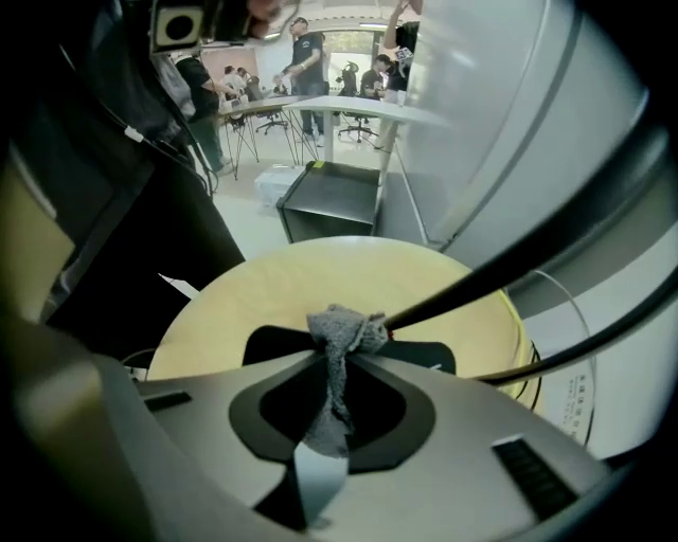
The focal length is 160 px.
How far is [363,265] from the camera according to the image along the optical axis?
20.4 centimetres

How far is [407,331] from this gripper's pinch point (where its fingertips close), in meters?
0.10

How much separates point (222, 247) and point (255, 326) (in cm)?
22.4

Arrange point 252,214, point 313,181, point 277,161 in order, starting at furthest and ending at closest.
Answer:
point 277,161 → point 252,214 → point 313,181

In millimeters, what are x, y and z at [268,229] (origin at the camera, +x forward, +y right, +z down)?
(1137, -539, -308)

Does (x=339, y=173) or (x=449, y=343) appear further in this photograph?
(x=339, y=173)

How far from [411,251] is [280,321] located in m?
0.20

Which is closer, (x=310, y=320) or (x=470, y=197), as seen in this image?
(x=310, y=320)

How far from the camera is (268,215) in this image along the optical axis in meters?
1.21

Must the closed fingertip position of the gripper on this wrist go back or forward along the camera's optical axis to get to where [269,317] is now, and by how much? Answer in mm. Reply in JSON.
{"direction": "forward", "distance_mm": 62}

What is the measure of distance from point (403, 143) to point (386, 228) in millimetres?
301

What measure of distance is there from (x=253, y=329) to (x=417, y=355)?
0.17 metres

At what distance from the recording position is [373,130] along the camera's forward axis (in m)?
2.17

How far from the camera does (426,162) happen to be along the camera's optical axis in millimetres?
277

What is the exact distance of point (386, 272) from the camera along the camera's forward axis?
20.1 centimetres

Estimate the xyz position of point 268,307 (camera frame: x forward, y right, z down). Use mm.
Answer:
(173, -82, 44)

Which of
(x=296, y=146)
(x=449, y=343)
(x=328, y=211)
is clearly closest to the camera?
(x=449, y=343)

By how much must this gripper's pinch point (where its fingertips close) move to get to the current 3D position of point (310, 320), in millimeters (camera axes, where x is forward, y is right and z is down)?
(2, -13, -17)

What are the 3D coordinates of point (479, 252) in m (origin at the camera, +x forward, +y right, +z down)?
(0.259, 0.281, -0.034)

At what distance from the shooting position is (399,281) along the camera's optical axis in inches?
7.71

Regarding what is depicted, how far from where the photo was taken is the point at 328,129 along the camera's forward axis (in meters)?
0.82

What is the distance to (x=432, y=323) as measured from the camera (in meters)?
0.17

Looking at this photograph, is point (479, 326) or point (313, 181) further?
point (313, 181)

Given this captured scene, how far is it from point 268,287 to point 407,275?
17.6 centimetres

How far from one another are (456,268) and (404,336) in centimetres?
13.5

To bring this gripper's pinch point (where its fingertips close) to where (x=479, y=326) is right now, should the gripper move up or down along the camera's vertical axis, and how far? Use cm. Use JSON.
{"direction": "down", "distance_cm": 2.4}

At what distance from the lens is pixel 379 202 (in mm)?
716
